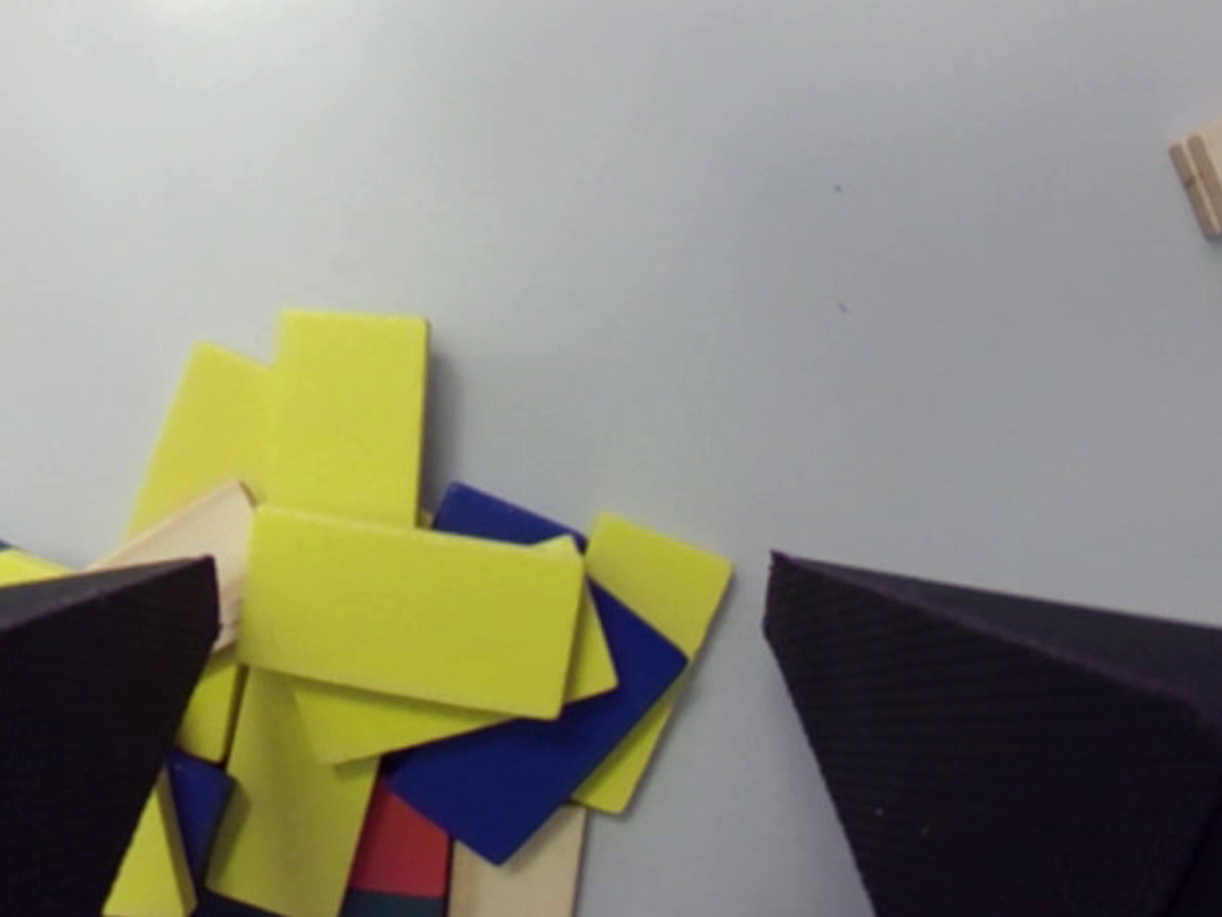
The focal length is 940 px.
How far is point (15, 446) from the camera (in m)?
0.139
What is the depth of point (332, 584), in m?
0.115
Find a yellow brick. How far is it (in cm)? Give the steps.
Position in the image: (419, 615)
Edges: (248, 586), (574, 634)
Span in pixels = √((574 − 248)² + (634 − 586)²) = 330 px
Physical span ≈ 4.2 cm
Depth = focal length × physical span / span in pixels = 940 × 4.2 / 330 = 12.0 cm
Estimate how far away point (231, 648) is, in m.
0.123
